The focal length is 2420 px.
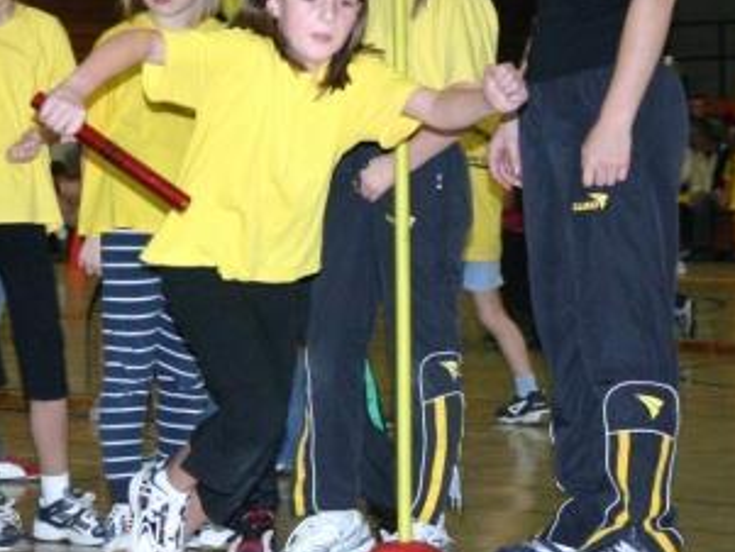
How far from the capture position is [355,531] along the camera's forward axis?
18.2 ft

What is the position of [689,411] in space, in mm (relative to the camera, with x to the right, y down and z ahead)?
(1238, 520, 9358)

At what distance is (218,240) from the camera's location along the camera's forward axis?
5.17 m

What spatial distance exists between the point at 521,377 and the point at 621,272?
3.89 m

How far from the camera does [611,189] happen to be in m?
5.30

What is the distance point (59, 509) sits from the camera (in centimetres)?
611

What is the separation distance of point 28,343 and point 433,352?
3.51 feet

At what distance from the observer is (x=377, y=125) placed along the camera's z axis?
5221mm

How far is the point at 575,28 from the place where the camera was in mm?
5379

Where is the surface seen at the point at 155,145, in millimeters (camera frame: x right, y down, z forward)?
(-541, -333, 6159)

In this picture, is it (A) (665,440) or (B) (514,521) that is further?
(B) (514,521)

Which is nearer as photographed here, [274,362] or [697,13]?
[274,362]

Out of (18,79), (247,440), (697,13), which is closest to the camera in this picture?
(247,440)

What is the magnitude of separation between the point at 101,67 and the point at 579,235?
114 cm

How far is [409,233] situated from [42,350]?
3.68ft

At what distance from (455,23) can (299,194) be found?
809 millimetres

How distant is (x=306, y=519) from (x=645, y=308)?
92 centimetres

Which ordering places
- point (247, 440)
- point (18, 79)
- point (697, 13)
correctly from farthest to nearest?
1. point (697, 13)
2. point (18, 79)
3. point (247, 440)

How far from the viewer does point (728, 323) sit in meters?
13.7

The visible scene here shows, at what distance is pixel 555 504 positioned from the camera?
22.6ft

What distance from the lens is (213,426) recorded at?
17.1 ft

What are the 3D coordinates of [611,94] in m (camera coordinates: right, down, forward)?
(0.51, -0.38, 5.12)

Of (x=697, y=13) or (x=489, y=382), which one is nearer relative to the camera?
(x=489, y=382)
